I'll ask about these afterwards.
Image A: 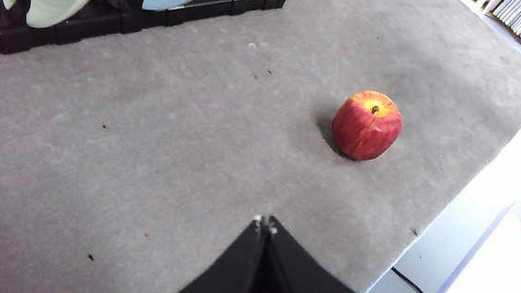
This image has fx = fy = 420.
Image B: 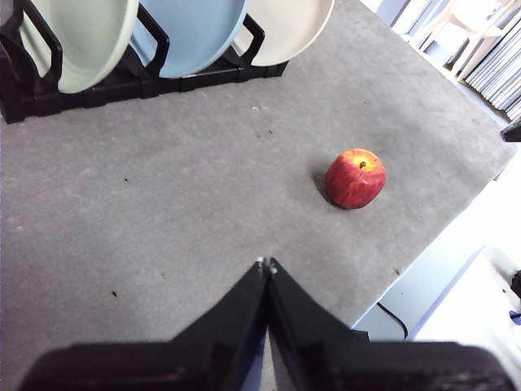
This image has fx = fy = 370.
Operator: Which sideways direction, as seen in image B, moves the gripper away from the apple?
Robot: left
